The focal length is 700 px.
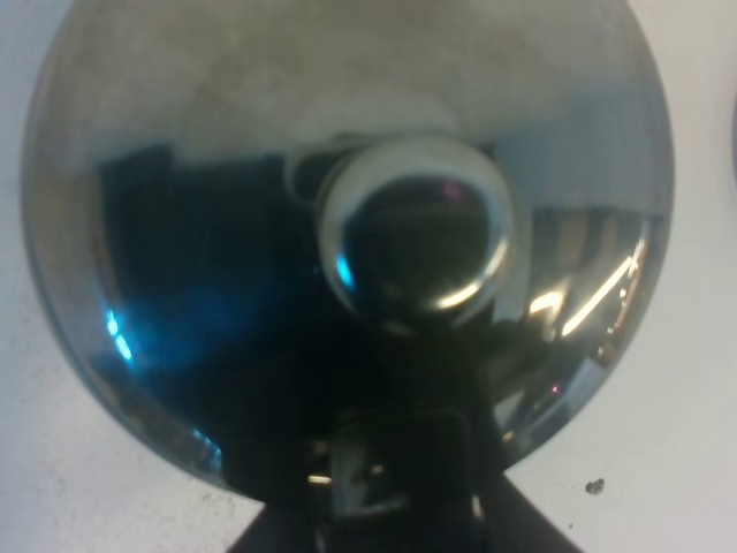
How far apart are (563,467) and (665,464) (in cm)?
3.5

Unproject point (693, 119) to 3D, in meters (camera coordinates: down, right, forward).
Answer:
(-0.043, 0.092, 0.199)

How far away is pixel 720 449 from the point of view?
0.722 feet

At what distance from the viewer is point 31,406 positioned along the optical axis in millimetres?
181

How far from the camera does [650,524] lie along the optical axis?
8.55 inches

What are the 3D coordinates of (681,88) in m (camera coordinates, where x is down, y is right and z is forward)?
(-0.052, 0.088, 0.198)

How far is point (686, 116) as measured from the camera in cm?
19.9

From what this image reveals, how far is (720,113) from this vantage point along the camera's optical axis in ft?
0.650

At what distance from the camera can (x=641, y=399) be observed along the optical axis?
0.213 m

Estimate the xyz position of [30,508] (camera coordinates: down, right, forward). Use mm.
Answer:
(62, -88, 185)

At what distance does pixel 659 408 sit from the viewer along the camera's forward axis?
21.5cm

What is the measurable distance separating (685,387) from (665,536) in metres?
0.047

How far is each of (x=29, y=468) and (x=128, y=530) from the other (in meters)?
0.031

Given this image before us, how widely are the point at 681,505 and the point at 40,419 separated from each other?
189 mm

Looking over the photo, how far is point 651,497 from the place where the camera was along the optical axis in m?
0.217

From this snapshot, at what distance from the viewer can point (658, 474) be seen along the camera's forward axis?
217 mm
